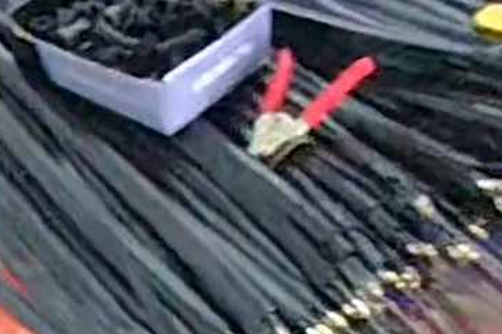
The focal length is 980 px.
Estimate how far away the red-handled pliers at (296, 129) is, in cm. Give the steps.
Edge pixels: (260, 161), (366, 56)
Physical span across the view ≈ 15.7 cm
Span in pixels = √((366 − 260)² + (161 − 56)²) = 149 px
Depth = focal length × physical span ÷ span in pixels = 980 × 15.7 ÷ 149 = 103.3 cm
